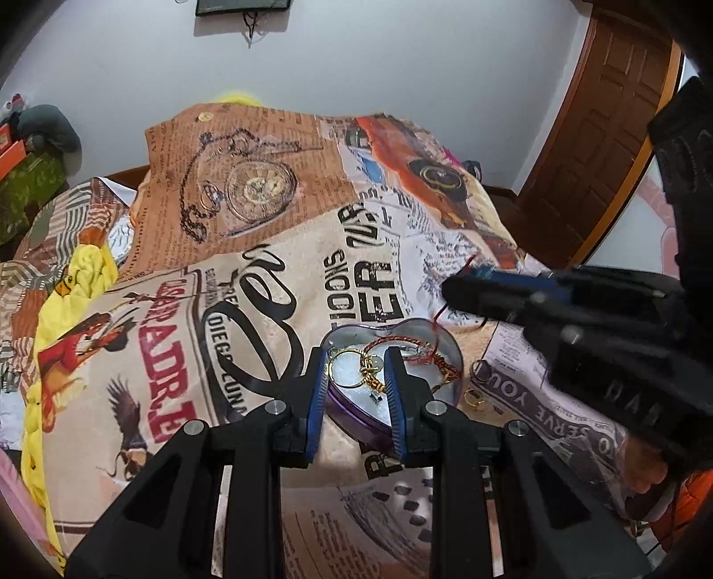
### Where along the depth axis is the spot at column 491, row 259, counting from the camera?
~32.2 cm

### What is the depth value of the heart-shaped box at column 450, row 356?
~18.7 cm

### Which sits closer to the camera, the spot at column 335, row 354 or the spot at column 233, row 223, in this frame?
The spot at column 335, row 354

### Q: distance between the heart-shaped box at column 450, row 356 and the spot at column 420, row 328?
~3.2 cm

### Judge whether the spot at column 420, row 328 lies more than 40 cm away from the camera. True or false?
False

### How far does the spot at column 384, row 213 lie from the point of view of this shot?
~37.0 cm

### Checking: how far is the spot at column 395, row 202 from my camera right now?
~39.5 cm

